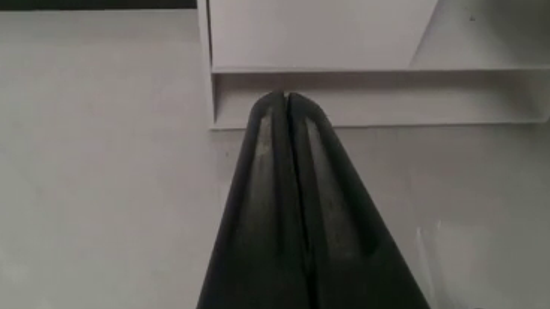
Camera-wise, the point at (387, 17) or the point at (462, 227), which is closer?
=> The point at (387, 17).
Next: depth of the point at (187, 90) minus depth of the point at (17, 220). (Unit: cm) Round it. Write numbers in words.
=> Eleven centimetres.
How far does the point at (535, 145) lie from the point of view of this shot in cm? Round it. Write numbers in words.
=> Sixty-seven centimetres.
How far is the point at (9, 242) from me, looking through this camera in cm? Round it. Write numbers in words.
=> Fifty-three centimetres.
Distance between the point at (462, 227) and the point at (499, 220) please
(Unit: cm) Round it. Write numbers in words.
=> Five centimetres.
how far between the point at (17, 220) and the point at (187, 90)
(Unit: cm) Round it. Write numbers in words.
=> Twenty-six centimetres.
